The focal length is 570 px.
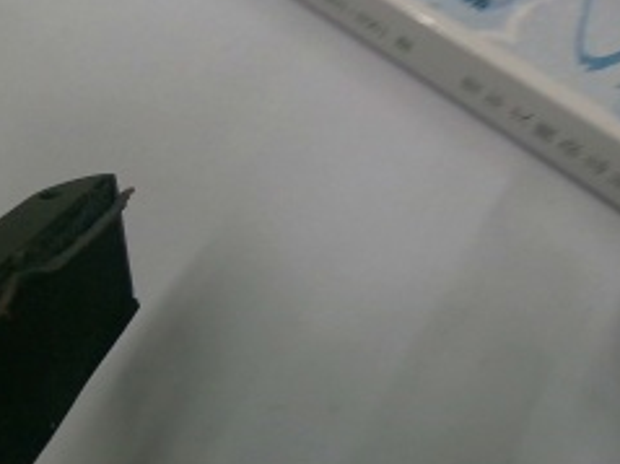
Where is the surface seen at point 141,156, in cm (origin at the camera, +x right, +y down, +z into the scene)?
(-3.7, -1.7, 12.8)

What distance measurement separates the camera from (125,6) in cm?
14.6

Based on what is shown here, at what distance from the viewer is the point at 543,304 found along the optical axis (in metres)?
0.113

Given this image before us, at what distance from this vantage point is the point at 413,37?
12.8cm

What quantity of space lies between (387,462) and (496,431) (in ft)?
0.070

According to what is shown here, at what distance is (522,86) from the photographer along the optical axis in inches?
4.63

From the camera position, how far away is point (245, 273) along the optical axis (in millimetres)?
117

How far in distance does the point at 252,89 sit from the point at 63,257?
0.074 m

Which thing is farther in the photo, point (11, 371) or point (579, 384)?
point (579, 384)

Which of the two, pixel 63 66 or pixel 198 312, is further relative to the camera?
pixel 63 66

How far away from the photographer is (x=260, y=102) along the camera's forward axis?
5.26 inches

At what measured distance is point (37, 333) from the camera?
0.069m

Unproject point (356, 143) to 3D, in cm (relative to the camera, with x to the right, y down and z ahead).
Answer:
(1.1, -2.0, 12.9)

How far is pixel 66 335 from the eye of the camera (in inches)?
2.96

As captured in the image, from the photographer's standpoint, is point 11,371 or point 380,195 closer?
point 11,371

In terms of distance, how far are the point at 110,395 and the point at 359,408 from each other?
0.046 m

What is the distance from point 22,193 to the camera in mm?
125

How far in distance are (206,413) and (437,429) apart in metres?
0.043

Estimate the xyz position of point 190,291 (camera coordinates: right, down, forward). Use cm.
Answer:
(-2.4, 1.2, 11.6)

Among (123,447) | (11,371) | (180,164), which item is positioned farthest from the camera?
(180,164)

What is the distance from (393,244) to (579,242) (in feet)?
0.134

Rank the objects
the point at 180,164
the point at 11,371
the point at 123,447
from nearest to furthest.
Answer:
the point at 11,371
the point at 123,447
the point at 180,164

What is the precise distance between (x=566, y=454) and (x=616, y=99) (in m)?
0.074
